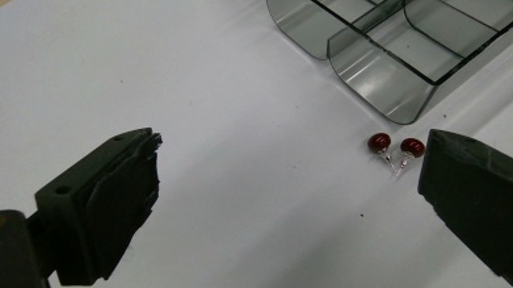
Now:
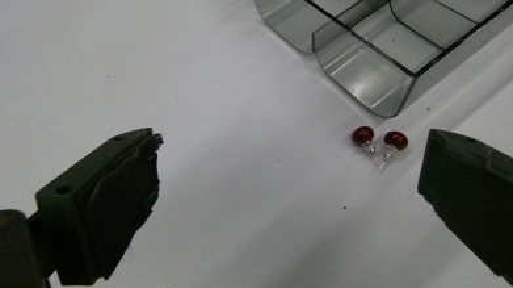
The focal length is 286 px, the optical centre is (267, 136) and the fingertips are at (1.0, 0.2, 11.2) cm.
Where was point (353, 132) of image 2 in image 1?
[369, 139]
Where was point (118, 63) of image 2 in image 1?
[129, 68]
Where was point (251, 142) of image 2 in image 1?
[264, 148]
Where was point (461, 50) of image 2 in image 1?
[481, 58]
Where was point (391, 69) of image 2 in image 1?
[409, 76]
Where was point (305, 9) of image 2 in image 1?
[318, 15]
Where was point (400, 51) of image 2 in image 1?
[416, 58]
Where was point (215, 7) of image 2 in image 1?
[227, 12]
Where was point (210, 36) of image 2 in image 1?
[223, 41]
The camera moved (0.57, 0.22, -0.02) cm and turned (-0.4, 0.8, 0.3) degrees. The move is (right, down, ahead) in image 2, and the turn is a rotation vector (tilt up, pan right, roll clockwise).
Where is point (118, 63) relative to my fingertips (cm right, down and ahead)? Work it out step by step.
Match in image 1: (129, 68)
Lens distortion: small
Without the rotation = (129, 68) rotated by (0.4, -0.8, -0.3) degrees = (123, 66)
Parallax in x = 123 − 118 = 5 px, too small to triangulate
Estimated depth ≈ 20.5 cm
Right of the camera = (x − centre x) × depth ÷ focal length = (118 − 267) × 20.5 ÷ 286 = -10.7 cm
Down from the camera = (y − centre y) × depth ÷ focal length = (63 − 136) × 20.5 ÷ 286 = -5.2 cm
Offset = (right, down, depth) − fingertips = (-10.7, -5.2, 20.5) − (1.0, 0.2, 11.2) = (-11.7, -5.4, 9.3) cm
Between the fingers? no
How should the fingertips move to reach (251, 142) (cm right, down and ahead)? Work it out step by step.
Match in image 1: (264, 148)
Lens distortion: small
Without the rotation = (264, 148) rotated by (0.4, -0.8, -0.3) degrees = (260, 146)
Parallax in x = 260 − 251 = 9 px, too small to triangulate
Estimated depth ≈ 16.1 cm
Right of the camera = (x − centre x) × depth ÷ focal length = (251 − 267) × 16.1 ÷ 286 = -0.9 cm
Down from the camera = (y − centre y) × depth ÷ focal length = (142 − 136) × 16.1 ÷ 286 = 0.3 cm
Offset = (right, down, depth) − fingertips = (-0.9, 0.3, 16.1) − (1.0, 0.2, 11.2) = (-1.9, 0.1, 4.9) cm
Between the fingers? no
